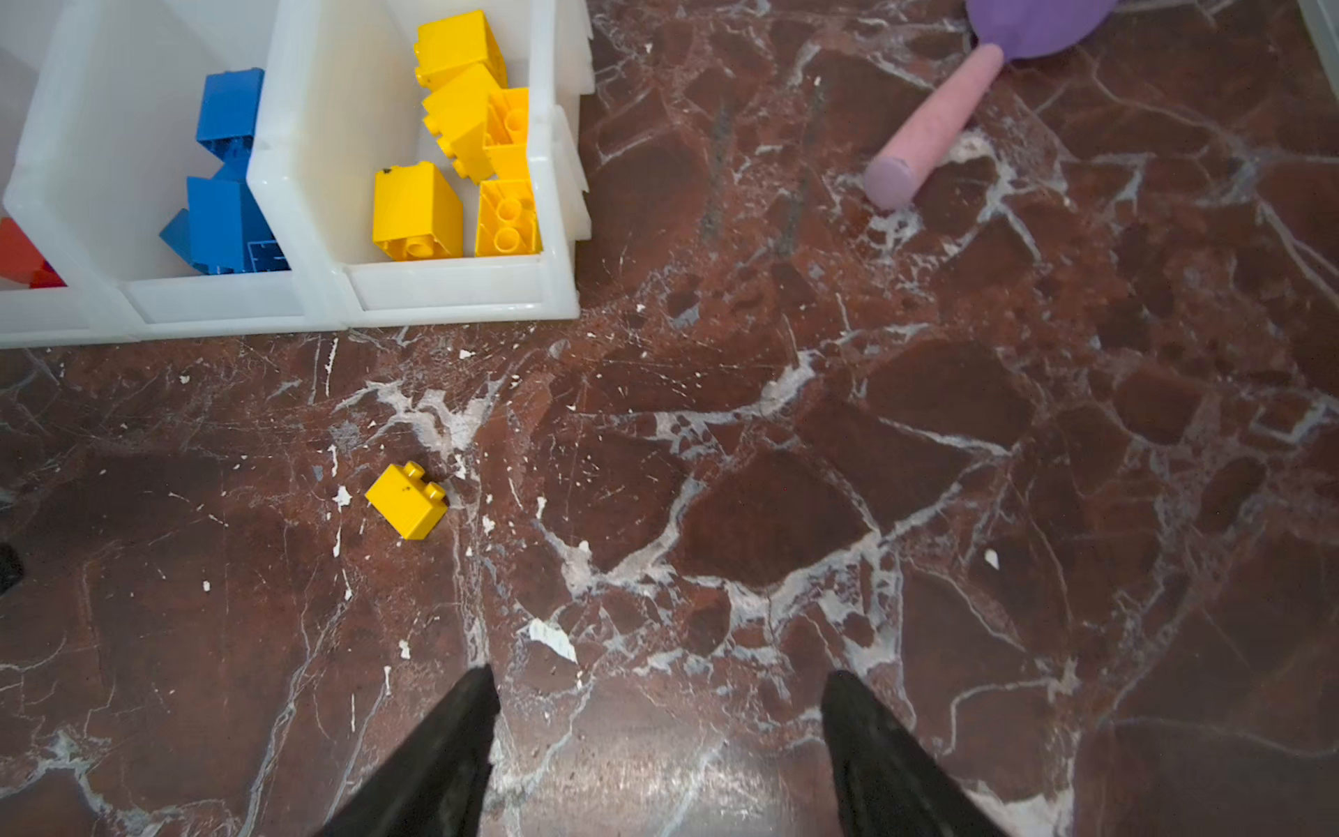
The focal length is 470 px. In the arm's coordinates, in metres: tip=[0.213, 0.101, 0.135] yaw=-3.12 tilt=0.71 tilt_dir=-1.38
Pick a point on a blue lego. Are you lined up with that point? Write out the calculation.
Blue lego: pixel (225, 129)
Spot straight below the gripper: (690, 604)
Error right in the image ≈ -0.228 m
Error up in the image ≈ 0.222 m
Image right, in the arm's axes = (cos(yaw), sin(yaw)) = (cos(-3.12), sin(-3.12)) = (-1.000, -0.022)
Image up, in the arm's axes = (-sin(yaw), cos(yaw)) = (0.022, -1.000)
Move = error right · image right + error up · image up = -0.228 · (-1.000, -0.022) + 0.222 · (0.022, -1.000) = (0.233, -0.217) m
Goal = tip + move = (0.213, 0.101) + (0.233, -0.217) = (0.446, -0.116) m
Distance to move = √(0.233² + (-0.217)²) = 0.318 m
Lined up (within 0.02 m)? 0.318 ≥ 0.02, so no
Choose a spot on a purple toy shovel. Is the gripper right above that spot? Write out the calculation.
Purple toy shovel: pixel (1039, 30)
Spot straight below the gripper: (690, 604)
Error right in the image ≈ 0.191 m
Error up in the image ≈ 0.268 m
Image right, in the arm's axes = (cos(yaw), sin(yaw)) = (cos(-3.12), sin(-3.12)) = (-1.000, -0.022)
Image up, in the arm's axes = (-sin(yaw), cos(yaw)) = (0.022, -1.000)
Move = error right · image right + error up · image up = 0.191 · (-1.000, -0.022) + 0.268 · (0.022, -1.000) = (-0.185, -0.272) m
Goal = tip + move = (0.213, 0.101) + (-0.185, -0.272) = (0.028, -0.171) m
Distance to move = √((-0.185)² + (-0.272)²) = 0.329 m
Lined up (within 0.02 m)? 0.329 ≥ 0.02, so no
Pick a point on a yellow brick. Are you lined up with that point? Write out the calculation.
Yellow brick: pixel (415, 207)
Spot straight below the gripper: (690, 604)
Error right in the image ≈ -0.130 m
Error up in the image ≈ 0.181 m
Image right, in the arm's axes = (cos(yaw), sin(yaw)) = (cos(-3.12), sin(-3.12)) = (-1.000, -0.022)
Image up, in the arm's axes = (-sin(yaw), cos(yaw)) = (0.022, -1.000)
Move = error right · image right + error up · image up = -0.130 · (-1.000, -0.022) + 0.181 · (0.022, -1.000) = (0.134, -0.178) m
Goal = tip + move = (0.213, 0.101) + (0.134, -0.178) = (0.347, -0.077) m
Distance to move = √(0.134² + (-0.178)²) = 0.223 m
Lined up (within 0.02 m)? 0.223 ≥ 0.02, so no
